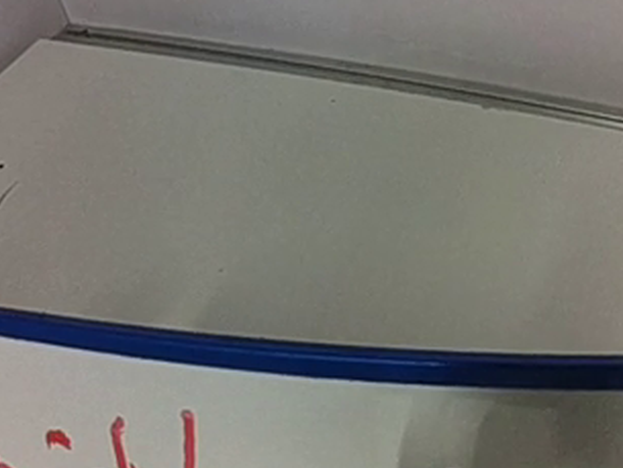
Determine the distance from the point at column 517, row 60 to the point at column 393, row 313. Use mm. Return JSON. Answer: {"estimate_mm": 228}
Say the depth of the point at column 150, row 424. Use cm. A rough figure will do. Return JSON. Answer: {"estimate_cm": 15}
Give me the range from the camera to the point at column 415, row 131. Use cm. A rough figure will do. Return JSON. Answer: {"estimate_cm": 48}
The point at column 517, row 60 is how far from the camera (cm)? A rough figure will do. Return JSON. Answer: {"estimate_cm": 49}
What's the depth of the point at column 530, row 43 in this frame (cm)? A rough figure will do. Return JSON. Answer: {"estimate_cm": 47}
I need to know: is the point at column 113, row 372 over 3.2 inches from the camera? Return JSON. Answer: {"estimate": true}
